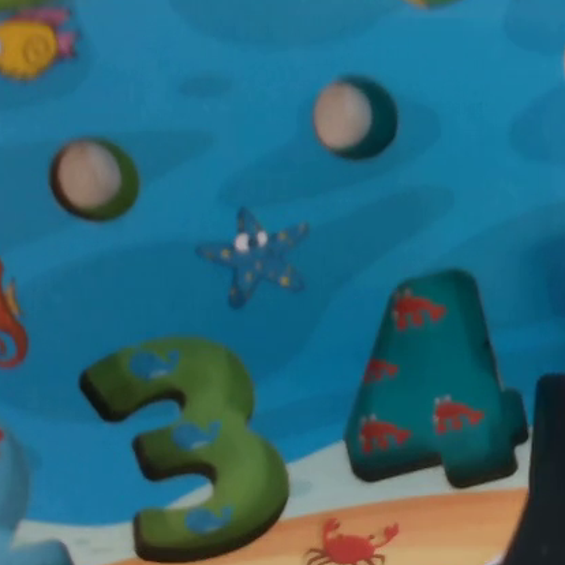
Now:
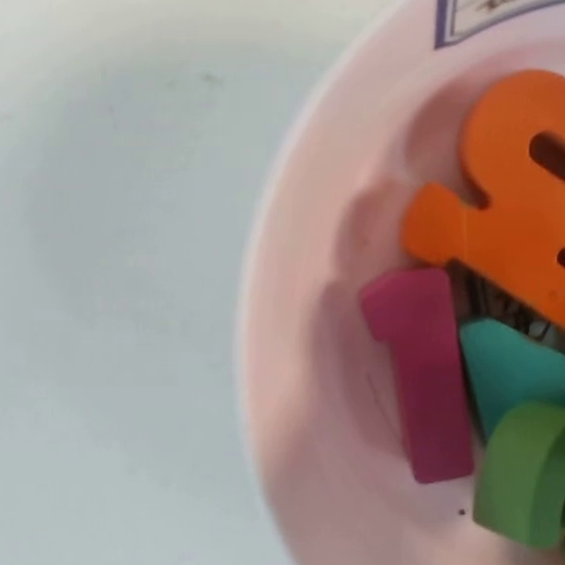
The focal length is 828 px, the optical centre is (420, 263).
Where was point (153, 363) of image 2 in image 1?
out of view
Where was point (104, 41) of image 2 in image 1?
out of view
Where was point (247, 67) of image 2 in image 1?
out of view
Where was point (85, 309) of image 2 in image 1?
out of view
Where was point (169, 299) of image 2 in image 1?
out of view
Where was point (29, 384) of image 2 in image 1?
out of view
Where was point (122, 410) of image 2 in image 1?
out of view
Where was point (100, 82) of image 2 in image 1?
out of view
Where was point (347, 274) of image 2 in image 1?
out of view
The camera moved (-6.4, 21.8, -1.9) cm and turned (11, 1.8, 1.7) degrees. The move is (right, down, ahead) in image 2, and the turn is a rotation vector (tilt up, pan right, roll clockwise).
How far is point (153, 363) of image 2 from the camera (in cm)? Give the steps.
In image 1: out of view, so can't triangulate
Estimated depth ≈ 15.2 cm
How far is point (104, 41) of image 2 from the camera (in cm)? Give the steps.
In image 1: out of view, so can't triangulate
Estimated depth ≈ 14.8 cm
